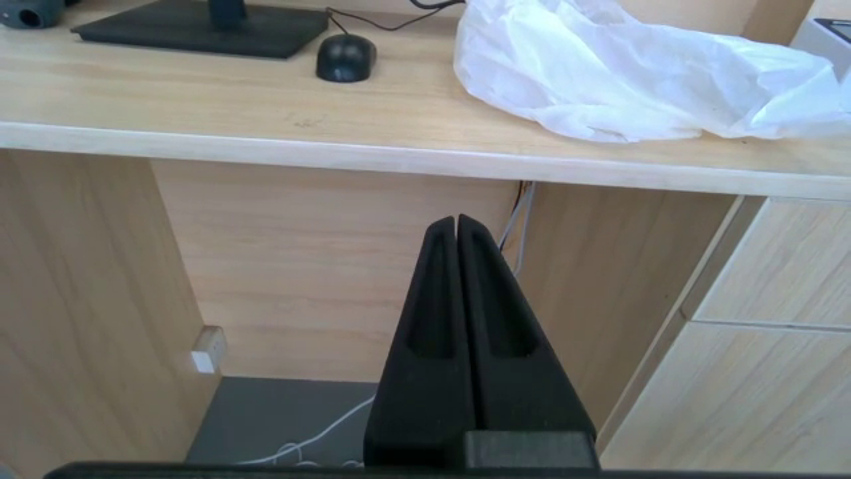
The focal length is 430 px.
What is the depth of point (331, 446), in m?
1.067
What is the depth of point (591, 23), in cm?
30.6
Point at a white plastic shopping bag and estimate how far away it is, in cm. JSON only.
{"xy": [616, 79], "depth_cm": 29.8}
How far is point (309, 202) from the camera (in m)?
0.849
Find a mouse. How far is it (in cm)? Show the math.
Position in the image: (347, 51)
Opposite edges: (318, 57), (375, 57)
Size in pixels = 375 − 318 = 57 px
Physical size ≈ 5.2 cm
Distance from the camera = focal length × physical size ÷ size in pixels = 430 × 5.2 ÷ 57 = 39.2 cm
